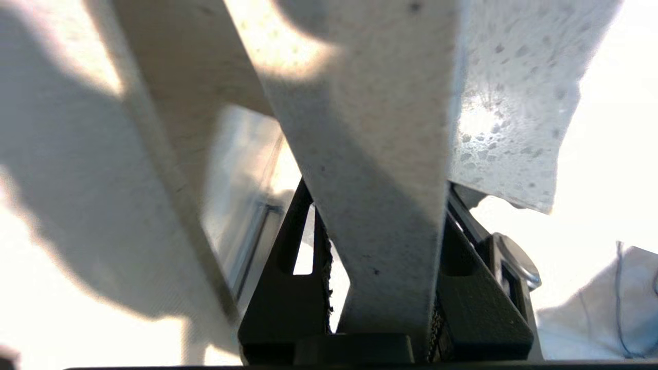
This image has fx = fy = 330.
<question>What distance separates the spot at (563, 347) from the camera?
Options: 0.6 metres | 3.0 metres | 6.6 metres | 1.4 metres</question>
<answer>1.4 metres</answer>
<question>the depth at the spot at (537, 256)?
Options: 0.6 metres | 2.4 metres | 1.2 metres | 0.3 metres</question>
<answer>1.2 metres</answer>
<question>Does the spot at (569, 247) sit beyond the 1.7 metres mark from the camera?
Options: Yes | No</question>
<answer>No</answer>
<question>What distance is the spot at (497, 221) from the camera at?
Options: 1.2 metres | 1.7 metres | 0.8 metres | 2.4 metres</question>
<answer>1.2 metres</answer>
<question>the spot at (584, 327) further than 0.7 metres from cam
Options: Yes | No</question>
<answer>Yes</answer>
